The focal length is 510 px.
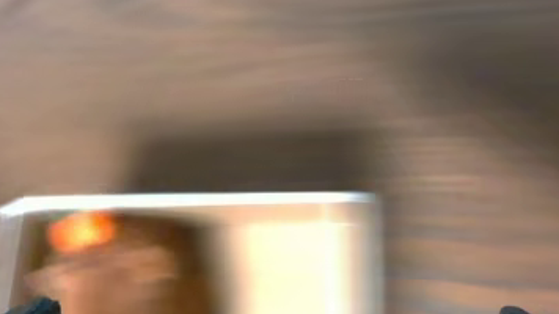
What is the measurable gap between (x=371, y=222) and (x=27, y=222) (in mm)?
202

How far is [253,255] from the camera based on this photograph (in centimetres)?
33.4

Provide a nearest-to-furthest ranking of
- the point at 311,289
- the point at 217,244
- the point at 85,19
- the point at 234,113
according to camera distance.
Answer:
the point at 311,289 → the point at 217,244 → the point at 234,113 → the point at 85,19

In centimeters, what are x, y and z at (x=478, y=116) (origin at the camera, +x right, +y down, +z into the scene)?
(12.5, -2.5, 32.4)

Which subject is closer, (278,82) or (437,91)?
(437,91)

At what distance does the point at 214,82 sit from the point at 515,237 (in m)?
0.23

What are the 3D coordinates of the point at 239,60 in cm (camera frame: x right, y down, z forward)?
(-3.0, -7.1, 37.4)

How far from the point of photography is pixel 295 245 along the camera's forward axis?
329 mm

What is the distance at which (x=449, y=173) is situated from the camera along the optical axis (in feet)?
1.05

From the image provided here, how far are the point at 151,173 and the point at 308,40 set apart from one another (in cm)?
14.8

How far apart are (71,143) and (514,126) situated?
1.033ft

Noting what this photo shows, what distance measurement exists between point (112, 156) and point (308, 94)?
0.15 metres

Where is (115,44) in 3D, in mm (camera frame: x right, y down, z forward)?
(-131, -90, 404)

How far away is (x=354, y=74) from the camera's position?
35.1 cm

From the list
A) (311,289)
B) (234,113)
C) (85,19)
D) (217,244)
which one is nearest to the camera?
(311,289)

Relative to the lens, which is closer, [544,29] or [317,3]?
[544,29]

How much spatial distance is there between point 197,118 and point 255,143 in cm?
4.9

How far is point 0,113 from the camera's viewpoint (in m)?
0.41

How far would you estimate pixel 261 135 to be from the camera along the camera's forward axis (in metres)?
0.36

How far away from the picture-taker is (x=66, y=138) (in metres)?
0.39

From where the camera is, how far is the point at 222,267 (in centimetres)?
33.7

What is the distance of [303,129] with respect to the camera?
34.9cm

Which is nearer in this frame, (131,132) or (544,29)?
(544,29)
